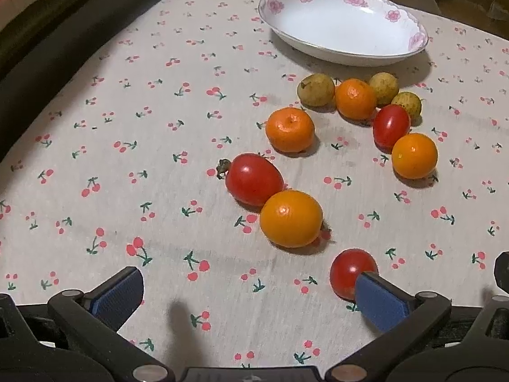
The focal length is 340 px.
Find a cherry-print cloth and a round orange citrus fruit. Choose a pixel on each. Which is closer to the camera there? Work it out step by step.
Cherry-print cloth: at (111, 182), depth ≈ 22.6 cm
Round orange citrus fruit: at (291, 217), depth ≈ 18.2 cm
Compare the depths: 18.2 < 22.6
Closer: round orange citrus fruit
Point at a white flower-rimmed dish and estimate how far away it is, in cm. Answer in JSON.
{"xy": [343, 25], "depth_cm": 34.9}
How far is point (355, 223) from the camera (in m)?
0.209
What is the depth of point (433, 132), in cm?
25.7
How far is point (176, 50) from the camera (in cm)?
32.1
